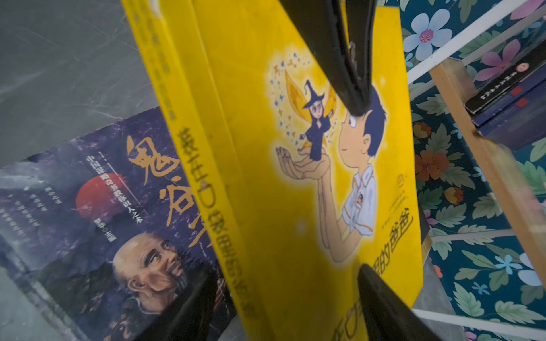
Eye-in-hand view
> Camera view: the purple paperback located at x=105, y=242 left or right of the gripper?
Looks like left.
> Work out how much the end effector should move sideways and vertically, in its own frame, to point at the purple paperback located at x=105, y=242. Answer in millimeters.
Move the gripper 145 millimeters to the left and 36 millimeters down.
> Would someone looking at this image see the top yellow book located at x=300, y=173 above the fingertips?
Yes.
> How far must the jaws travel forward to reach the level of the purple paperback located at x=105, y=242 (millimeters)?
I'd say 53 millimeters.
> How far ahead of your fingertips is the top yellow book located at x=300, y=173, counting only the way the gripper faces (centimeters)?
About 0.5 centimeters, forward only.
